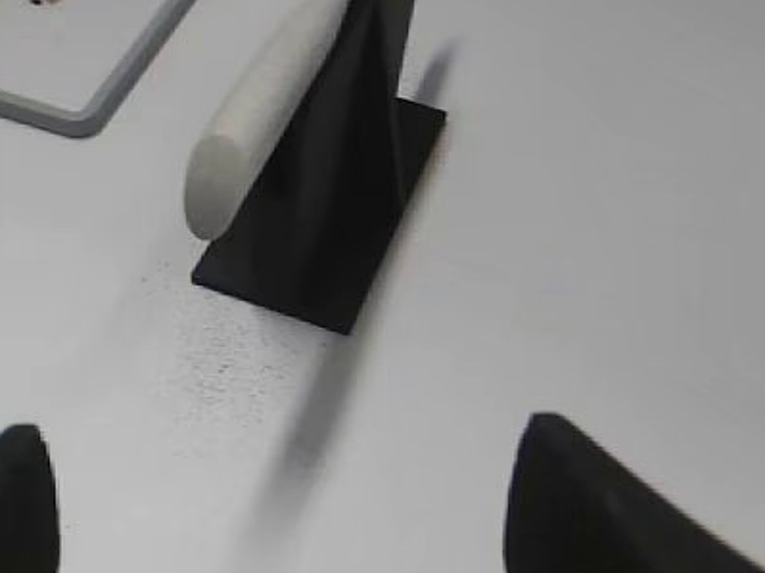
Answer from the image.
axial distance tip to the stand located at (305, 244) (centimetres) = 28.6
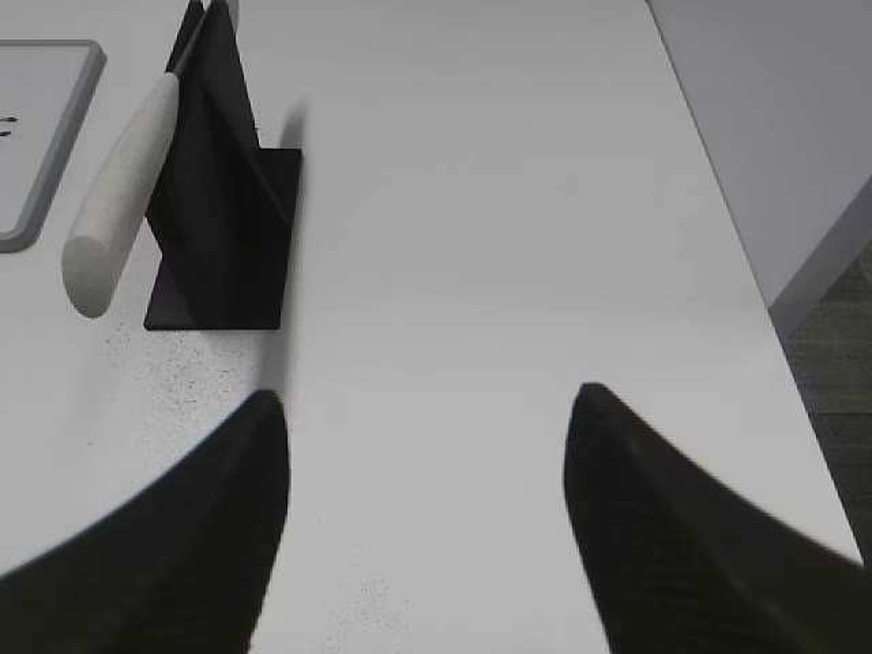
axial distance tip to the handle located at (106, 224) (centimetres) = 14.6
